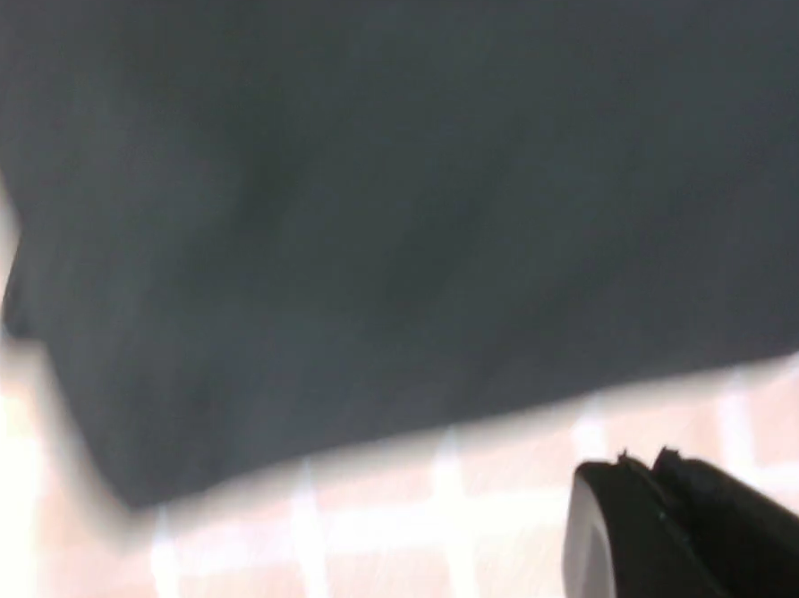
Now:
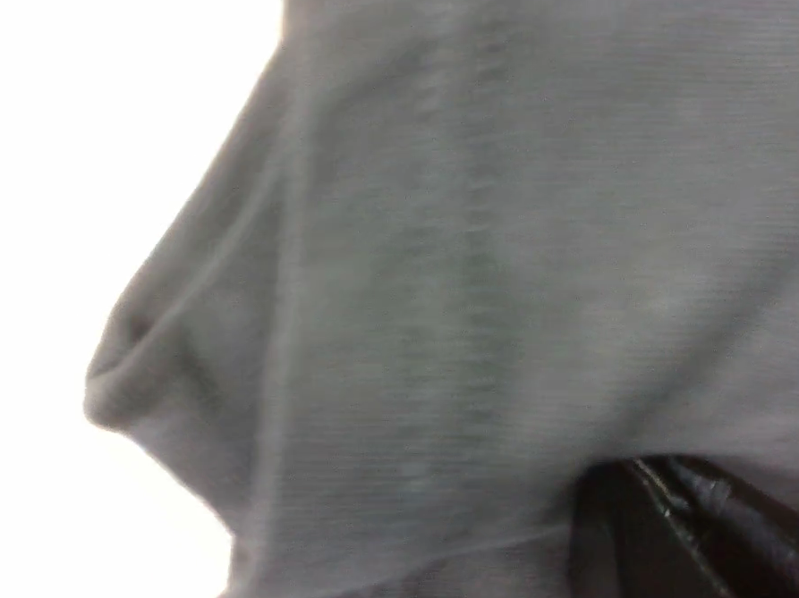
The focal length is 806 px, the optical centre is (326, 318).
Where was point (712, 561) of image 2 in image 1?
on the gripper
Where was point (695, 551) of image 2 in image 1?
on the gripper
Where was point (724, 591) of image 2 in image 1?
on the gripper
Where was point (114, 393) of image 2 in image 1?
out of view
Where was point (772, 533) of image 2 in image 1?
on the gripper
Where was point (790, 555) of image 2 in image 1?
on the gripper
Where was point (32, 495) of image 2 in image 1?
out of view
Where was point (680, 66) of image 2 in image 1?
out of view
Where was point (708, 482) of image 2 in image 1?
on the gripper
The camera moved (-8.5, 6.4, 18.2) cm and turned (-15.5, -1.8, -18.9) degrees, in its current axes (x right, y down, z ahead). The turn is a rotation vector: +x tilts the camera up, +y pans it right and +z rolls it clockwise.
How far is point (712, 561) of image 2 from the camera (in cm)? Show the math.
In image 1: it moves with the camera, so can't triangulate
Depth ≈ 9.3 cm
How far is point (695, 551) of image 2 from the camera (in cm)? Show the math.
In image 1: it moves with the camera, so can't triangulate
Depth ≈ 9.2 cm
